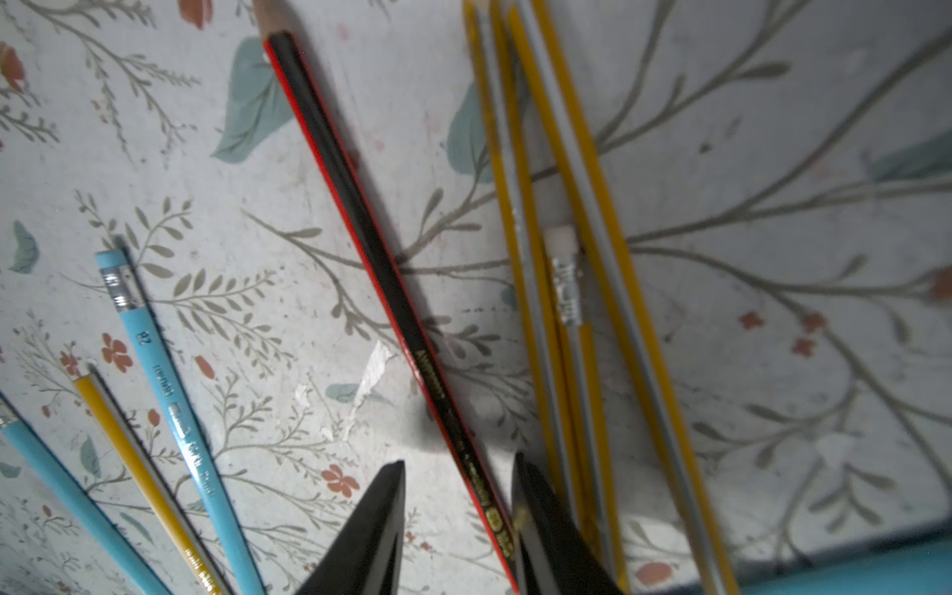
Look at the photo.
### how much to nudge the hand left or right for the red pencil near [361, 221]
Left by 25 mm.

### What advance is still needed to bring the fingertips level with the red pencil near [361, 221]?
15 mm.

